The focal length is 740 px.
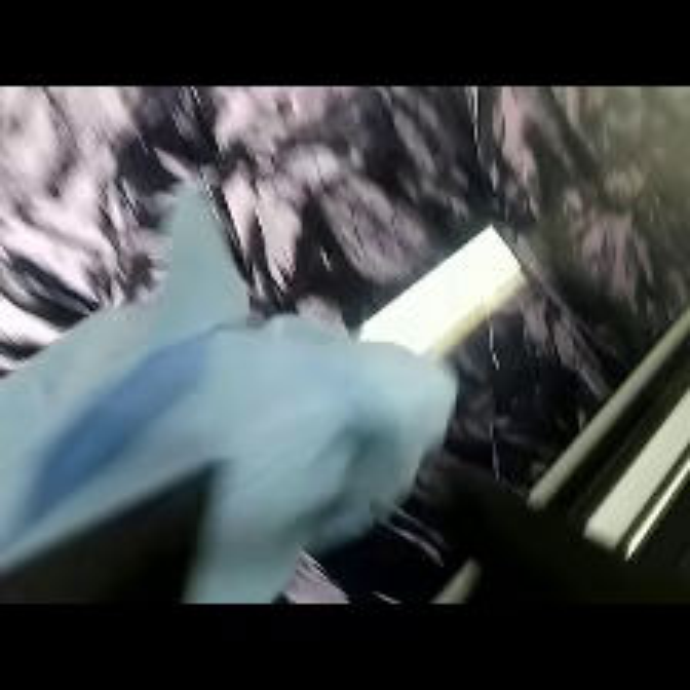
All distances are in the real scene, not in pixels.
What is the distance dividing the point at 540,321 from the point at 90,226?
0.960 feet

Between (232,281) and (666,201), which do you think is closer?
(232,281)

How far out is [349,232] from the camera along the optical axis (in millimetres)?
450

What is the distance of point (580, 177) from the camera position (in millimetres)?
555

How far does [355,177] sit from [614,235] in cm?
21.9

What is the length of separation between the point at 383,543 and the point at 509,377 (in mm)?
141

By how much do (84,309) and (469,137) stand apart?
0.972 feet

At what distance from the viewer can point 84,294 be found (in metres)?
0.369

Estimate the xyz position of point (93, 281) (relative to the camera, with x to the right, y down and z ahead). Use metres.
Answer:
(-0.116, -0.038, 0.373)

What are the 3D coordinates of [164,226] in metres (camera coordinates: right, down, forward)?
(-0.086, -0.071, 0.400)

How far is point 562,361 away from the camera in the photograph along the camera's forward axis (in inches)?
19.51

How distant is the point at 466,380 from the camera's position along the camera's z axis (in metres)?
0.455

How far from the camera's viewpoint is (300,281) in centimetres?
42.4

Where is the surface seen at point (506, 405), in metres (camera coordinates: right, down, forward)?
(0.115, 0.030, 0.464)

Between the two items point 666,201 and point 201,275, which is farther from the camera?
point 666,201

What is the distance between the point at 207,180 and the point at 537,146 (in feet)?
0.854

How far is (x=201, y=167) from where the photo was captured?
16.61 inches

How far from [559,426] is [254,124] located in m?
0.271

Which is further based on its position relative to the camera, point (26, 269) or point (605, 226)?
point (605, 226)

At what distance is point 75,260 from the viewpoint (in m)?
0.373

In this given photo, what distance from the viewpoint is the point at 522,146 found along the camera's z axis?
0.536 m
